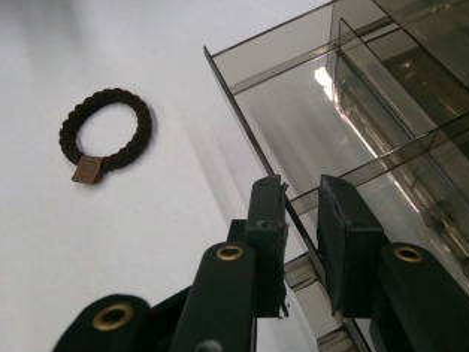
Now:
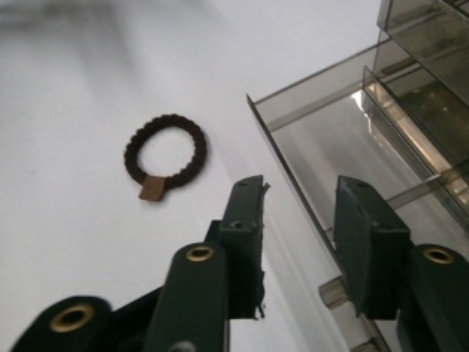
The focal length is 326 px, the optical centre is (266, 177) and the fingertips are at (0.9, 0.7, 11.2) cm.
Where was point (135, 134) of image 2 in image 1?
[73, 110]
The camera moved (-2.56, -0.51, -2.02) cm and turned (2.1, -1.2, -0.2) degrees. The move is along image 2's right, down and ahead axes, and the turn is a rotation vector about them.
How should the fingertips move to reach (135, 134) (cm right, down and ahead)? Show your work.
In image 1: (73, 110)
Lens distortion: small
Without the rotation = (73, 110) rotated by (-2.1, 1.2, 0.2) degrees = (84, 122)
Disparity in x = 84 − 135 = -51 px
Pixels from centre = 84 − 266 = -182 px
Depth = (focal length × move right − pixels from centre × move ahead) ÷ disparity = (326 × (-2.56) − (-182) × (-2.02)) ÷ (-51) = (-834.56 − 367.64) ÷ (-51) = -1202.2 ÷ (-51) = 23.6 cm
Right of the camera = (x − centre x) × depth ÷ focal length = (135 − 266) × 23.6 ÷ 326 = -9.5 cm
Down from the camera = (y − centre y) × depth ÷ focal length = (134 − 177) × 23.6 ÷ 326 = -3.1 cm
From the fingertips = (right, down, depth) − fingertips = (-9.5, -3.1, 23.6) − (0.9, 0.7, 11.2) = (-10.4, -3.8, 12.4) cm
Between the fingers? no
